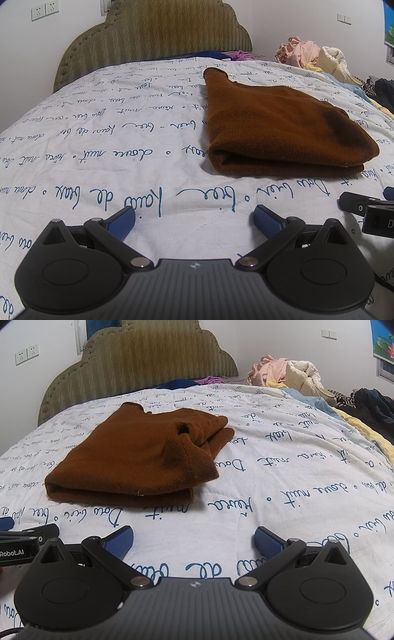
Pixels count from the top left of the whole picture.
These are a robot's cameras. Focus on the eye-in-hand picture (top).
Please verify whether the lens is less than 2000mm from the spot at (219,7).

yes

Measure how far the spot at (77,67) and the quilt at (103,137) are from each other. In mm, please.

923mm

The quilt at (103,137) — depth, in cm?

22.6cm

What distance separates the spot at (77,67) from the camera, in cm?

77.9cm

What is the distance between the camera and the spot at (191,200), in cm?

14.6cm

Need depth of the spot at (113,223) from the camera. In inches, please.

3.8in

